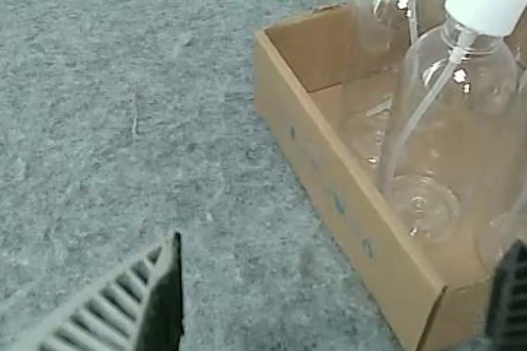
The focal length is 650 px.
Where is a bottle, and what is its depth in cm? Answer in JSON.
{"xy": [459, 77], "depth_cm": 24.4}
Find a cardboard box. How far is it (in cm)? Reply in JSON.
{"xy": [433, 298], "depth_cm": 22.6}
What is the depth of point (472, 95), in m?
0.247
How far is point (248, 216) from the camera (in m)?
0.320
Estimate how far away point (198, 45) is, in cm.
40.6
